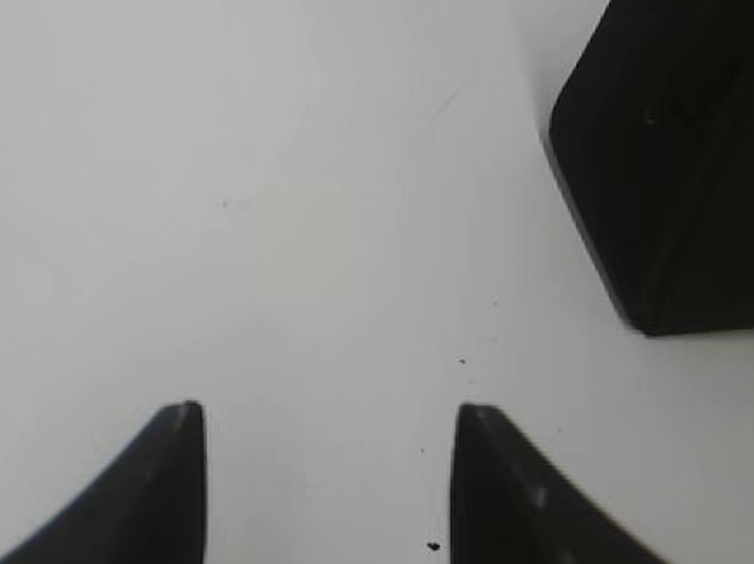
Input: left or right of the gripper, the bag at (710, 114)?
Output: Right
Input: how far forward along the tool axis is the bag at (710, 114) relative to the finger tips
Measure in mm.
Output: Roughly 235 mm
